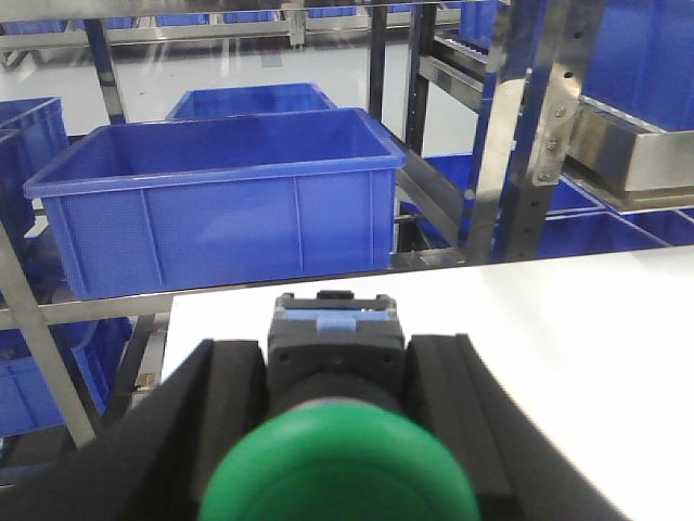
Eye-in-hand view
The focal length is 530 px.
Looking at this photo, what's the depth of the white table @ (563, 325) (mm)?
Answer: Somewhere near 605 mm.
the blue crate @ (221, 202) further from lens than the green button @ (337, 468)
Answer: Yes.
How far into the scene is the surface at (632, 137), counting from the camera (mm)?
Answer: Estimated at 610 mm.
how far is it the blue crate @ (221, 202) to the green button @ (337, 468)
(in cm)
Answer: About 63.3 cm, straight-line.
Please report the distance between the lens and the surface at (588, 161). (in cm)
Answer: The surface at (588, 161) sits about 69.6 cm away.
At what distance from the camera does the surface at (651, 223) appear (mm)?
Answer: It's 1142 mm away.
